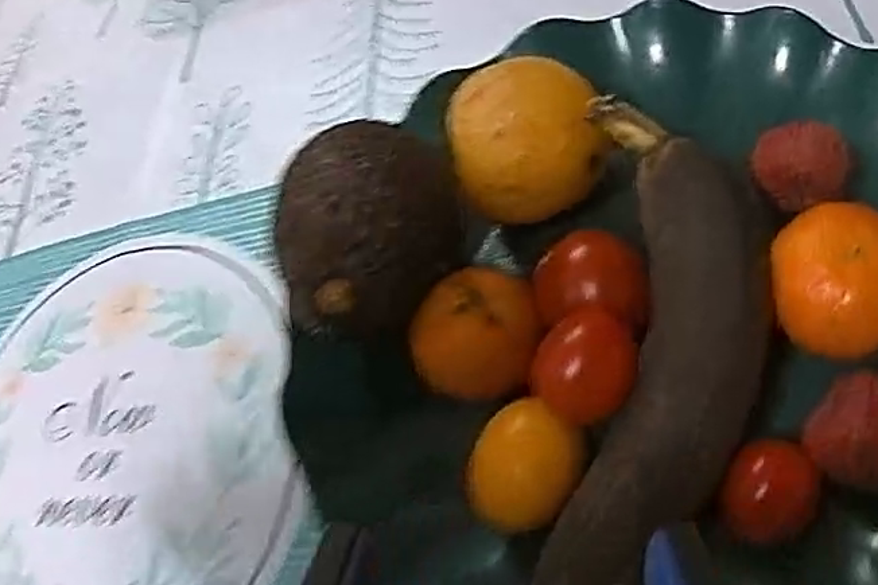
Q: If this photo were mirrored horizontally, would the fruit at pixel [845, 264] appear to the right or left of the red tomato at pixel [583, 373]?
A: left
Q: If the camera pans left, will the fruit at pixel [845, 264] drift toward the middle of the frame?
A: no
